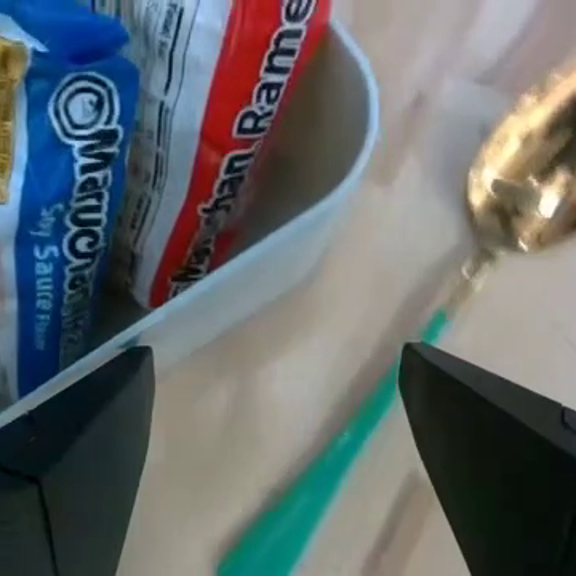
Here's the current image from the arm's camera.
**Question:** If this photo were rotated 180 degrees, which would then sit nearer the bottom edge, the green handle at column 264, row 554 or the green-handled spoon at column 564, row 151?
**Answer:** the green-handled spoon

**Question:** Suppose a sheet of paper hides the photo's left half. Would most of the green-handled spoon at column 564, row 151 be hidden?
**Answer:** no

**Question:** In OpenGL-style texture coordinates with v = 0 at the bottom of the image, which has the smaller v, the green-handled spoon at column 564, row 151 or the green handle at column 264, row 554?
**Answer:** the green handle

**Question:** Supposing the image were spun a quarter turn twice, would the green handle at column 264, row 554 lie to the right or left of the green-handled spoon at column 564, row 151?
**Answer:** right

